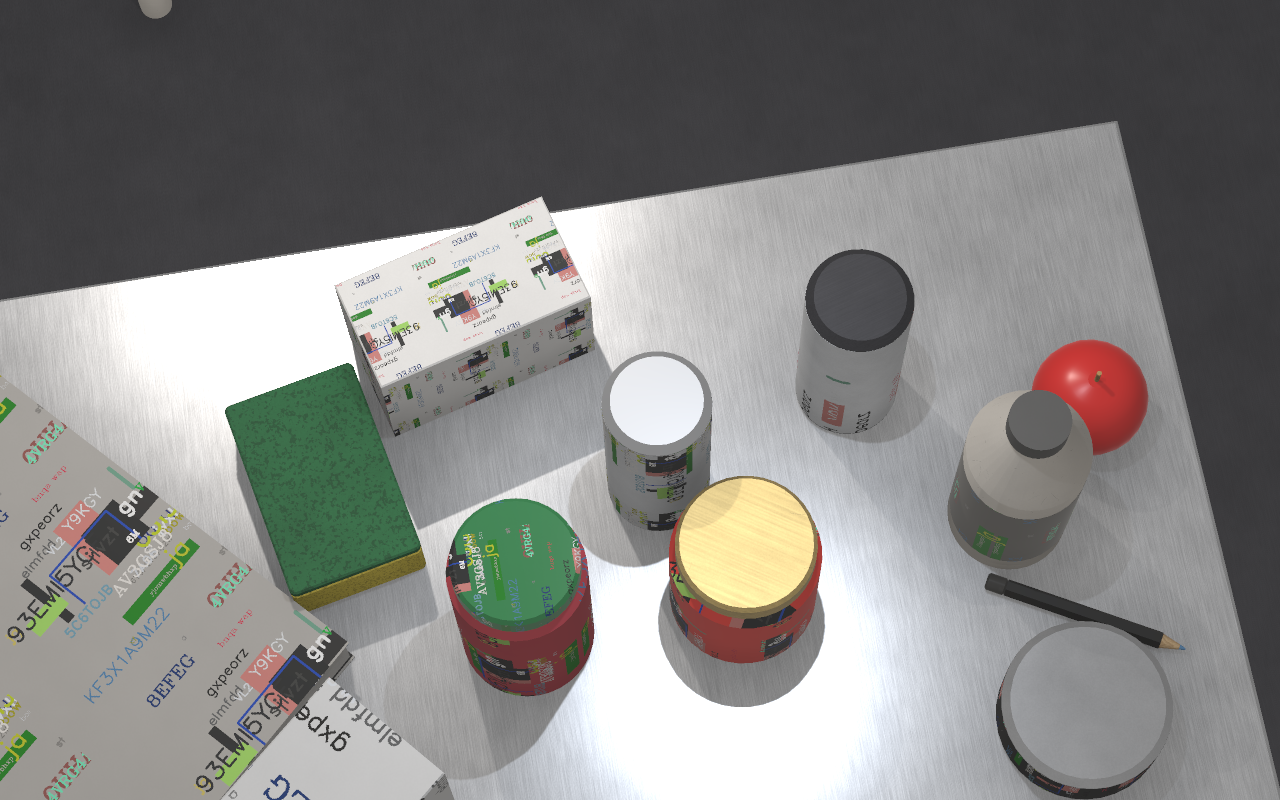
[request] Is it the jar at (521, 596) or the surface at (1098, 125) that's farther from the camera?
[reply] That would be the surface at (1098, 125).
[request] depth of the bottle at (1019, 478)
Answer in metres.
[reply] The camera is 1.39 meters from the bottle at (1019, 478).
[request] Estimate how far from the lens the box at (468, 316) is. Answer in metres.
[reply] 1.47 meters from the camera.
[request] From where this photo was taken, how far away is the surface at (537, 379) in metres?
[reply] Roughly 1.54 meters.
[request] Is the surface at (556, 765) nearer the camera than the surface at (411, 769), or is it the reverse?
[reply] Should be the surface at (411, 769).
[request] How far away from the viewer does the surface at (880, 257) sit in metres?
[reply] Estimated at 1.42 meters.
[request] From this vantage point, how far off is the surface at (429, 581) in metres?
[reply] About 1.51 meters.
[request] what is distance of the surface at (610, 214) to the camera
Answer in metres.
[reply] 1.57 meters from the camera.
